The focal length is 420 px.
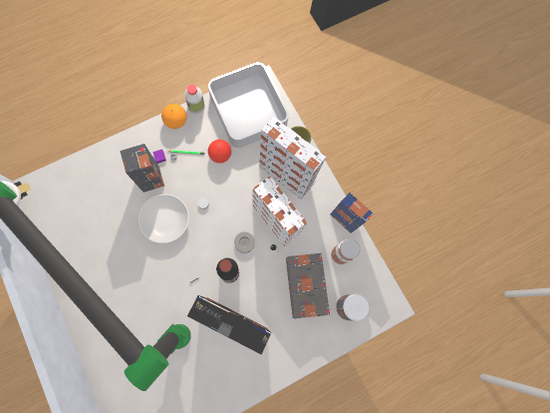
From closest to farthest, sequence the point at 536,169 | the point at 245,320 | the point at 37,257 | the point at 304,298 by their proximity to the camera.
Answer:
the point at 37,257 → the point at 245,320 → the point at 304,298 → the point at 536,169

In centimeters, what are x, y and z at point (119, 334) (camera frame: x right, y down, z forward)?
(-27.5, 22.5, 73.7)

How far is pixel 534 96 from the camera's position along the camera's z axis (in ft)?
7.216

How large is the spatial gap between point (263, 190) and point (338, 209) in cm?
25.2

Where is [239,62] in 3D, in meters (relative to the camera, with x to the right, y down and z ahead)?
(-0.182, -0.737, 2.151)

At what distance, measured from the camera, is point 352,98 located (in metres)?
2.139

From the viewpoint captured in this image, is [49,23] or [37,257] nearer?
[37,257]

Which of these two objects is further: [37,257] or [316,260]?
[316,260]

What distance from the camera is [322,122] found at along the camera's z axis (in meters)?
2.099

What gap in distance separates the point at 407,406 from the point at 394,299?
0.781 m

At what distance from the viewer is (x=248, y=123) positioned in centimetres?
140.7

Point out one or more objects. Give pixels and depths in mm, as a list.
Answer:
- can (353, 307): 1180 mm
- bottle (194, 99): 1323 mm
- box (230, 323): 994 mm

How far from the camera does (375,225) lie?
1.990m

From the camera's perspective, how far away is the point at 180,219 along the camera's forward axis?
51.66 inches

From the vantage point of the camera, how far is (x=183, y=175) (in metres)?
1.354

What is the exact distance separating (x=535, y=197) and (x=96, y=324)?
206.1 centimetres

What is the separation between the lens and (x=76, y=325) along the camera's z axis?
1.227 metres

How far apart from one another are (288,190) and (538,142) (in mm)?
1499
